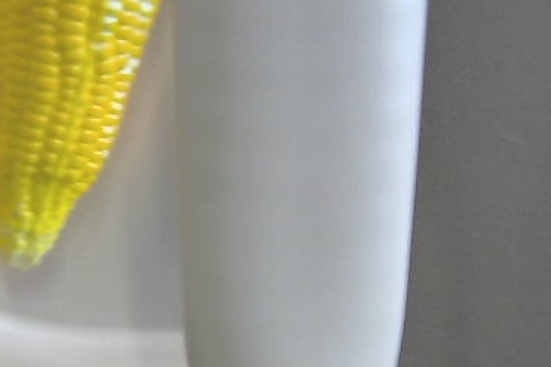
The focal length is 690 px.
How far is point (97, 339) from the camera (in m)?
0.256
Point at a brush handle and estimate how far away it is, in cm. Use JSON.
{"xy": [302, 14], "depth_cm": 9.7}
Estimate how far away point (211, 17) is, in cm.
10.1
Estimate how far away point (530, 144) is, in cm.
22.7
